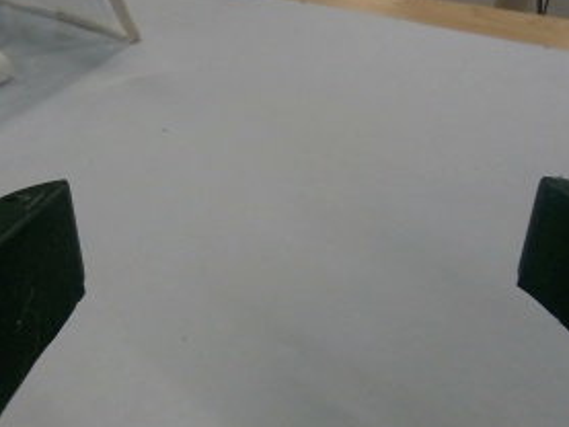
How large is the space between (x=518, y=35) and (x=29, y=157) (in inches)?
15.12

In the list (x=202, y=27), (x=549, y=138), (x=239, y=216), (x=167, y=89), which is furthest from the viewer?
(x=202, y=27)

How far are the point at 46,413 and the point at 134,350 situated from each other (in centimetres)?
3.8

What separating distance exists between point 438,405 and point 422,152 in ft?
0.454

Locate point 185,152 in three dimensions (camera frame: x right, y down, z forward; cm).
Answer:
(-5.9, -3.6, 26.4)

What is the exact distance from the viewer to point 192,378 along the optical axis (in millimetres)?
172

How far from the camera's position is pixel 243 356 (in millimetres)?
177

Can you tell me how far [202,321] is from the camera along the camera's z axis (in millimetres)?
189

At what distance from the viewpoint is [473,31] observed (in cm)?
38.4

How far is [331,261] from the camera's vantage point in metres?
0.206

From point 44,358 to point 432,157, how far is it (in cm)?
21.4

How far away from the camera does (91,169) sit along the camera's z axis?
0.259 m

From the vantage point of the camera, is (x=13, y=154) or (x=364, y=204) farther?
(x=13, y=154)

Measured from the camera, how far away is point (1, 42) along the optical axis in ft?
1.258

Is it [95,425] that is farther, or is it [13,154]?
[13,154]

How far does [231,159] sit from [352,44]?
0.154 metres

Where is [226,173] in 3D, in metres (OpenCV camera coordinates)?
(-0.032, -0.023, 0.250)

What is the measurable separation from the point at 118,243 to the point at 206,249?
46 millimetres

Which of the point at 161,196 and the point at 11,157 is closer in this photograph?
the point at 161,196

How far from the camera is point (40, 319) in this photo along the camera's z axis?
7.2 cm

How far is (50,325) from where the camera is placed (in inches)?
2.95

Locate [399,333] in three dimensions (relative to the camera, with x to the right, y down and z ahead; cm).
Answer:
(4.6, 4.8, 18.0)

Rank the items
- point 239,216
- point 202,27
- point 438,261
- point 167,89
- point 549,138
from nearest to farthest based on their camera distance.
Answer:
point 438,261, point 239,216, point 549,138, point 167,89, point 202,27
